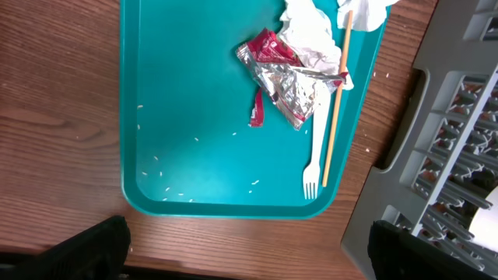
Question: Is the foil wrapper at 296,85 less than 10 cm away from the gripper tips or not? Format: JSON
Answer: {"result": false}

